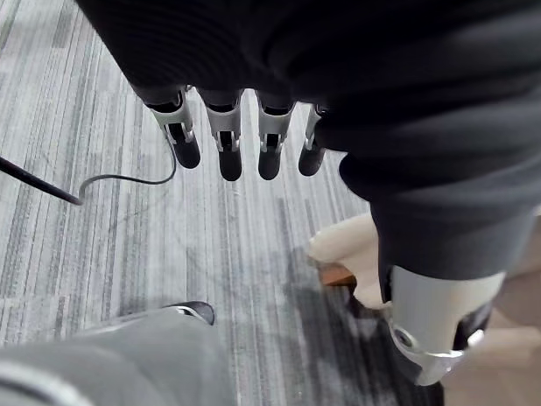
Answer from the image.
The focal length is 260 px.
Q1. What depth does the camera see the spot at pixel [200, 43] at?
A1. ~70 mm

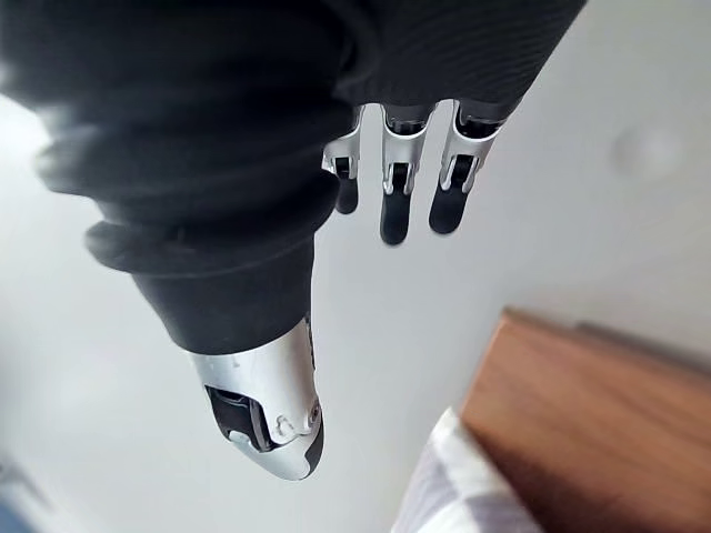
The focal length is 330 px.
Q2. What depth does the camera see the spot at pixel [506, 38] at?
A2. ~62 mm

